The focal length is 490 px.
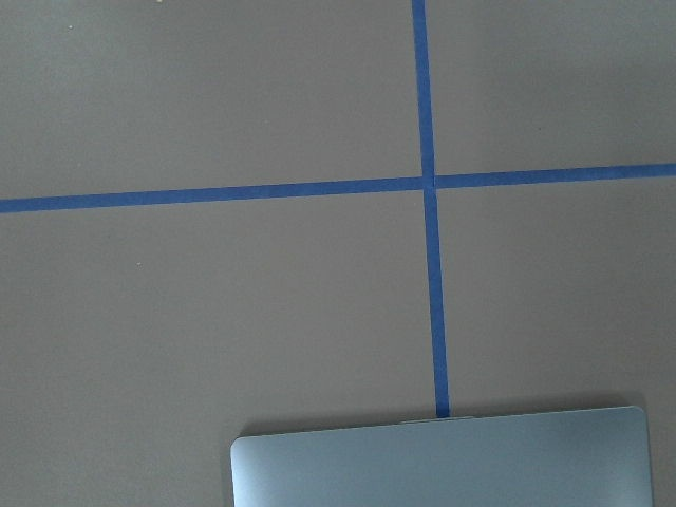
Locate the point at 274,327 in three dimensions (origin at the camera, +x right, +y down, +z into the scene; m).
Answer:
(-0.049, 0.055, 0.372)

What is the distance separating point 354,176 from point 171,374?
204 millimetres

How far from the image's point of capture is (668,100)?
0.372 metres

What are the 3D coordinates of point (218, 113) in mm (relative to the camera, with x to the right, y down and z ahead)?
(-91, -108, 373)

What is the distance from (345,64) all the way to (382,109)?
0.044m

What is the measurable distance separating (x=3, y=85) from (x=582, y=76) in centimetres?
44.3

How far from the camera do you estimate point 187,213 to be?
37.2cm

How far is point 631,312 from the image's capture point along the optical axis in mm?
372

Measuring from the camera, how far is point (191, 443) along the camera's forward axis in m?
0.372

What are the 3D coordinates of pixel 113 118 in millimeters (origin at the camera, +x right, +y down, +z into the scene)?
(-171, -104, 373)

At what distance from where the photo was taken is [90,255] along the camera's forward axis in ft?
1.223

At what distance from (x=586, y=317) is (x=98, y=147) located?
39.3 cm

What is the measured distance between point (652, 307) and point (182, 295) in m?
0.358

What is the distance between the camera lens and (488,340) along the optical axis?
1.222 feet

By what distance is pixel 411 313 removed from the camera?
14.66 inches

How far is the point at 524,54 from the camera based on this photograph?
0.373 meters

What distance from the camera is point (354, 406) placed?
372 mm

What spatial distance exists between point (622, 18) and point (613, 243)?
6.78 inches
